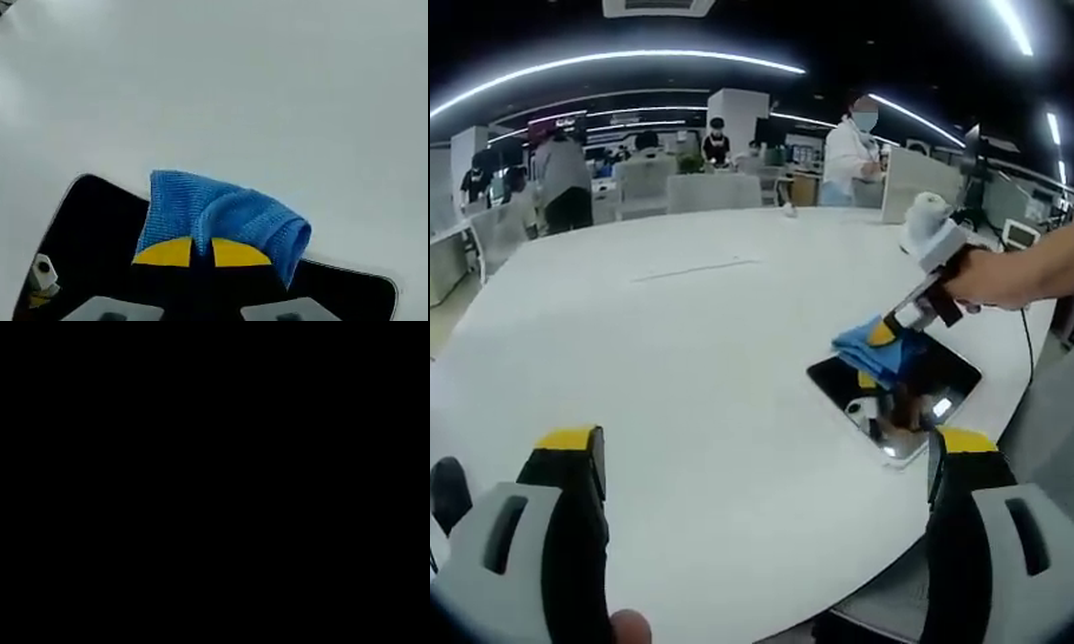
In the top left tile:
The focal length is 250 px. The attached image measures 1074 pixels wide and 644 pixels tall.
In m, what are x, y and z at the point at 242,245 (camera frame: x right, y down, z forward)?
(0.013, 0.038, 0.106)

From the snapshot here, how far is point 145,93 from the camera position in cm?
19.6

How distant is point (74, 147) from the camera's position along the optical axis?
0.595ft

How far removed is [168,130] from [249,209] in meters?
0.088

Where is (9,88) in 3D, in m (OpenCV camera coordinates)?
(-0.267, -0.087, 0.234)

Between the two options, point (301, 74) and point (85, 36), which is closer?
point (301, 74)

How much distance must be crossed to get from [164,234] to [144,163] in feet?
0.205

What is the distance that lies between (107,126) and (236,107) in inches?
4.06

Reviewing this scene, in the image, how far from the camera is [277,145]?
0.538ft

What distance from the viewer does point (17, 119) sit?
20.7 cm

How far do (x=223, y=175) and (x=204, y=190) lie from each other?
34mm

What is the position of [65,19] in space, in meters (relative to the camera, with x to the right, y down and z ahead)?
(-0.226, -0.214, 0.284)

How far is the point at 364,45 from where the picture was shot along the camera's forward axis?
19.7cm

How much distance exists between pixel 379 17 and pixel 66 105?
0.369 m

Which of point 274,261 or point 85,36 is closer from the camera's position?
point 274,261

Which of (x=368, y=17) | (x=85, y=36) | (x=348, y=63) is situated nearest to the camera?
(x=348, y=63)

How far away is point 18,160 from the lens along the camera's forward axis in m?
0.183

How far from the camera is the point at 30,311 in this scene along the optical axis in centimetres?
12.3

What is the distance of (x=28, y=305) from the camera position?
0.412 feet

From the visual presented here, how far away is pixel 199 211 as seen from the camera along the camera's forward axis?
12.4cm

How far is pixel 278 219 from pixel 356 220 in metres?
0.063

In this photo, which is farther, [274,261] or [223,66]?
[223,66]

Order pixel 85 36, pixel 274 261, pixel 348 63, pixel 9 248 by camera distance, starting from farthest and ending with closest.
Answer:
1. pixel 85 36
2. pixel 348 63
3. pixel 9 248
4. pixel 274 261
